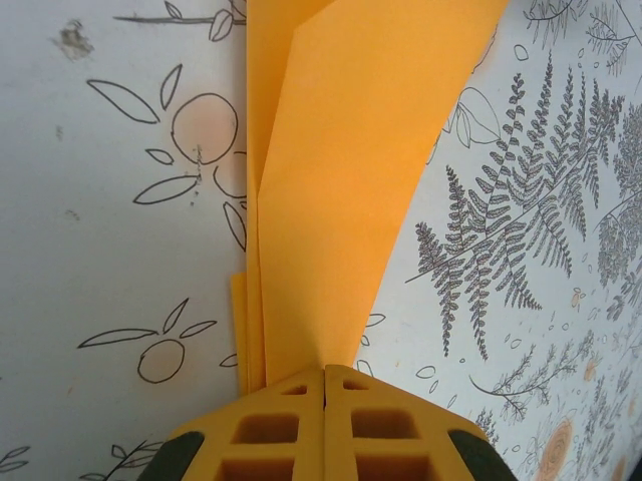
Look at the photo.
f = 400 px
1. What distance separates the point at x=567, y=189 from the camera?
16.6 cm.
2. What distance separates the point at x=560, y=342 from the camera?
19.3 cm.
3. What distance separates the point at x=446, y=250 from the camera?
11.9 cm.
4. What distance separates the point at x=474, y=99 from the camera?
11.5 cm.
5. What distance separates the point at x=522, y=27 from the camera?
12.3 cm.
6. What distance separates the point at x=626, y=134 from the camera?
19.8 cm.
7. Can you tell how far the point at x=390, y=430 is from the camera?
7.3 cm.
